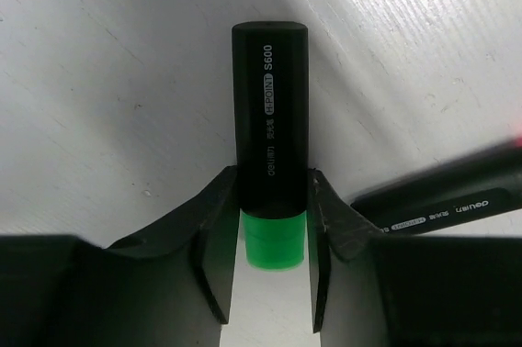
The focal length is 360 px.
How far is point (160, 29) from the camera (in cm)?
11.8
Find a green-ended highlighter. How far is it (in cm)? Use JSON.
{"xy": [270, 49], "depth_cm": 11.3}
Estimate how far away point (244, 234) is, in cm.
15.3
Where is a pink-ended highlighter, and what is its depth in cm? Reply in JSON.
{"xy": [516, 177], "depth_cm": 13.7}
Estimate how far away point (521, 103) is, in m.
0.135
